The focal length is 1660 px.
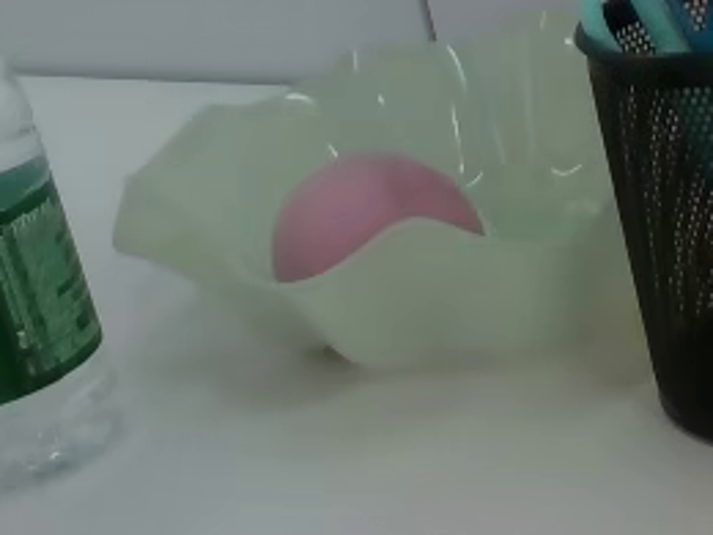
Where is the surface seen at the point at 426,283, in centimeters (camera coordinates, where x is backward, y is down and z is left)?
(-46.4, 0.5, -1.9)

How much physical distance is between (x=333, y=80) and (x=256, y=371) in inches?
5.54

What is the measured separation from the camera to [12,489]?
0.50 metres

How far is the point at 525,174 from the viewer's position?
615 millimetres

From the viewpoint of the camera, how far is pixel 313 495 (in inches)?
17.93

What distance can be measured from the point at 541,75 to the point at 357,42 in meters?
0.19

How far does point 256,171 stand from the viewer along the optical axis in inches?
23.30

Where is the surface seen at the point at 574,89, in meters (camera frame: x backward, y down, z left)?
(-0.612, -0.066, -0.081)

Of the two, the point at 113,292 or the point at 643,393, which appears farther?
the point at 113,292

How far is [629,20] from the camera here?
1.378 ft

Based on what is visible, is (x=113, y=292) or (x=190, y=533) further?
(x=113, y=292)

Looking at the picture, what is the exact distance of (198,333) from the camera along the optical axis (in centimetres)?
58.0

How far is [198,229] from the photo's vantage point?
0.55 m

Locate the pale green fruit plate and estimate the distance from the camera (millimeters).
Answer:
[440, 283], 464 millimeters

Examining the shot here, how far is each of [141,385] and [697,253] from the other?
8.50 inches

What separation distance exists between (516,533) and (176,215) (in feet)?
0.61

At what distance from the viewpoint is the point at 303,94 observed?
2.042 ft

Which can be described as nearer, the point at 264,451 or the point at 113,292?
the point at 264,451

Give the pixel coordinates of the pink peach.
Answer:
(371,218)
